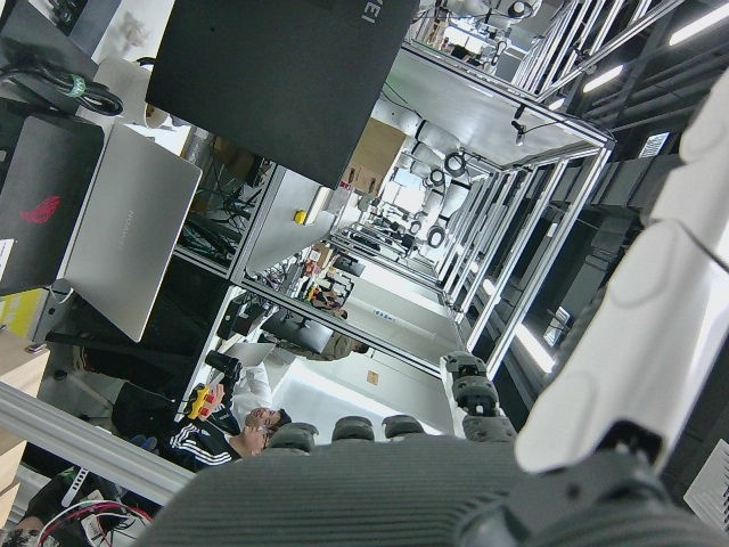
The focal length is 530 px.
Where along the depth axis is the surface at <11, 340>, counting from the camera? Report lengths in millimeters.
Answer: That's 794 mm.
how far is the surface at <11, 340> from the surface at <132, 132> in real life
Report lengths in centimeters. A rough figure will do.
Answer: Best guess: 37 cm.
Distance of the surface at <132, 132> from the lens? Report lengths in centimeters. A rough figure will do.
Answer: It's roughly 87 cm from the lens.
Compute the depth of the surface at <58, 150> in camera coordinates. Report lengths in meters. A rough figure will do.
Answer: It's about 0.71 m away.
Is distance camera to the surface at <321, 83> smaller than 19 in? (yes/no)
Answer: no
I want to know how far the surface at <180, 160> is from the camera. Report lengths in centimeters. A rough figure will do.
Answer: 82 cm, roughly.
